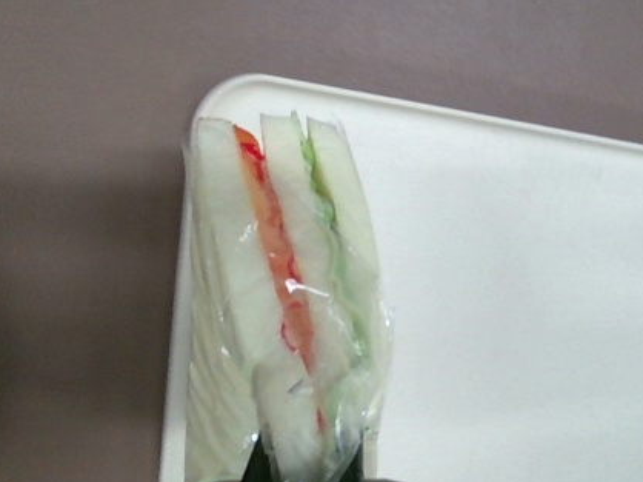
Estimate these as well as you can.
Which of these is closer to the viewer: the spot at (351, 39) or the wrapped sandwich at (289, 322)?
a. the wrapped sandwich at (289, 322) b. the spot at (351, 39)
a
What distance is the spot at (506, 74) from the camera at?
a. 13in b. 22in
a
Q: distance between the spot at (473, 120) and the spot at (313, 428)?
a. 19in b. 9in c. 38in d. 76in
b
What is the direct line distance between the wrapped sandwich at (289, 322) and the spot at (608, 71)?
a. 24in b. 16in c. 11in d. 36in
c
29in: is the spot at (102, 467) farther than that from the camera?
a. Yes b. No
b
